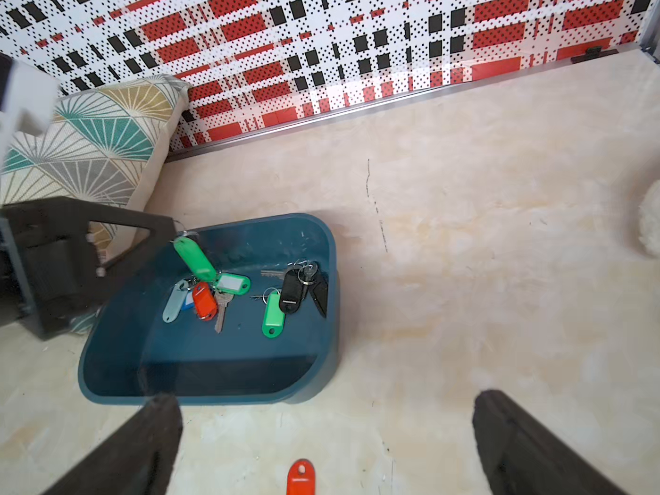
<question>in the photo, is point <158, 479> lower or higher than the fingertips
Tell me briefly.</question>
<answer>In the photo, point <158, 479> appears lower than the fingertips.</answer>
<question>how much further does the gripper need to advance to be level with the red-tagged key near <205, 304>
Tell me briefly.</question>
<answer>Estimated 0.230 meters.</answer>
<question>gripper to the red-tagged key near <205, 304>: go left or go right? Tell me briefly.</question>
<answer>Left, as far as I can tell.</answer>
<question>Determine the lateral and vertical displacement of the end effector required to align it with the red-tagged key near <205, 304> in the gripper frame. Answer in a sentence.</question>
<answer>Shift 0.138 meters left and 0.139 meters down.</answer>
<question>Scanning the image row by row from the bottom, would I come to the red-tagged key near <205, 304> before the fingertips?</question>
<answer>No.</answer>
